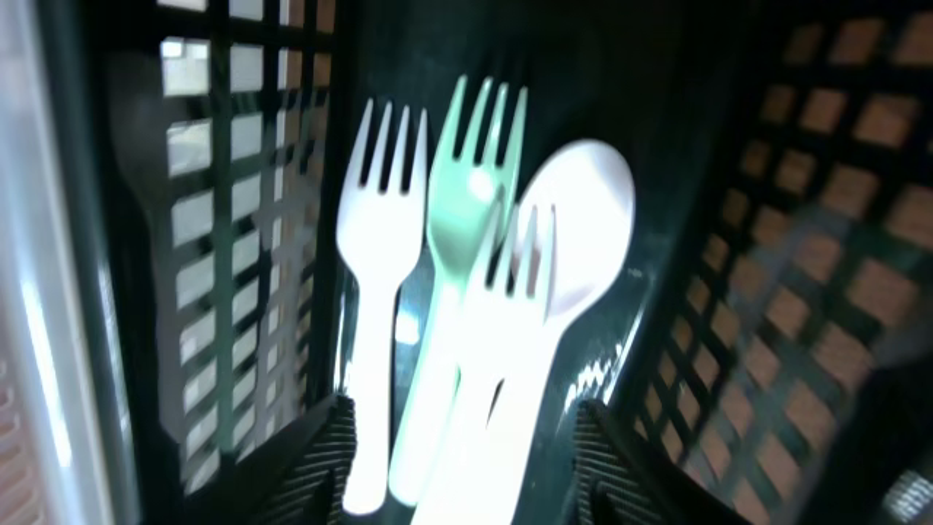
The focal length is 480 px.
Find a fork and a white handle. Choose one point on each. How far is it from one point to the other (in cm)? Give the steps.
Fork: pixel (381, 216), depth ~ 14.0 cm
White handle: pixel (429, 403), depth ~ 16.2 cm
Offset across the image ~ 6.3 cm
Depth offset = 16.2 - 14.0 = 2.2 cm
Total distance = sqrt(offset across the image**2 + depth offset**2) = sqrt(6.3**2 + 2.2**2) = 6.7 cm
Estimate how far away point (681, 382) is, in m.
0.12
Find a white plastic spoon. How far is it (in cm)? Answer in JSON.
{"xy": [580, 184], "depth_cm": 12.6}
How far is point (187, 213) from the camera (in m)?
0.08
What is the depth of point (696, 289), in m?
0.13
